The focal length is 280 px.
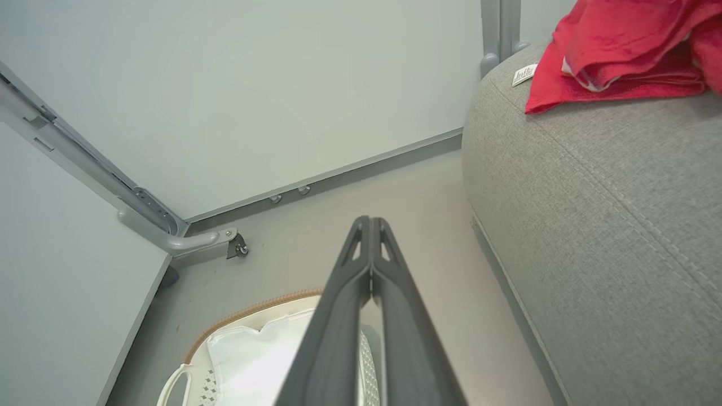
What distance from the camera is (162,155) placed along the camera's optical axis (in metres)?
0.693

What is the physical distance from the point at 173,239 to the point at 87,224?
190mm

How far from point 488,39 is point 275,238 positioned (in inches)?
27.60

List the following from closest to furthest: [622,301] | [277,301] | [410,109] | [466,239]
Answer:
[622,301], [277,301], [466,239], [410,109]

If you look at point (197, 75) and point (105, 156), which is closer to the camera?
point (197, 75)

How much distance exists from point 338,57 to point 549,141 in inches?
18.06

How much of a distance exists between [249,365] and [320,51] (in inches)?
23.82

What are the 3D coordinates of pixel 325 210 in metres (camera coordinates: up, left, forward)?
(-0.024, 0.099, 0.779)

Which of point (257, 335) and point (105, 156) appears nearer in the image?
point (257, 335)

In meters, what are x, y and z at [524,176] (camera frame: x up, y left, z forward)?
(0.025, -0.160, 0.268)

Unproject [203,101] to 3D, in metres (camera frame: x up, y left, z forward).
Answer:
(0.225, 0.352, 0.610)

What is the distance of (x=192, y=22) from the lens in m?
0.504

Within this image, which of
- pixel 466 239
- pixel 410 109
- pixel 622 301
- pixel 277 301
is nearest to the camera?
pixel 622 301

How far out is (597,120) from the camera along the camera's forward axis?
0.220 metres

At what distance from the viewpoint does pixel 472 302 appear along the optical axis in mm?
484

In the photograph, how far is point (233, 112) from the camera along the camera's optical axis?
63.3 cm

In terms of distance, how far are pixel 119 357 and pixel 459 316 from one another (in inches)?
27.71

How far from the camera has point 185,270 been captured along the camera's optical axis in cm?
81.6

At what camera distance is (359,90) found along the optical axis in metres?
0.619

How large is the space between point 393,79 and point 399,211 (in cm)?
30.4

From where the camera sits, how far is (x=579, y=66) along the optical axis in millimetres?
212

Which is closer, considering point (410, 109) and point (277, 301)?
point (277, 301)

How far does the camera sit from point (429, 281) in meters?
0.537
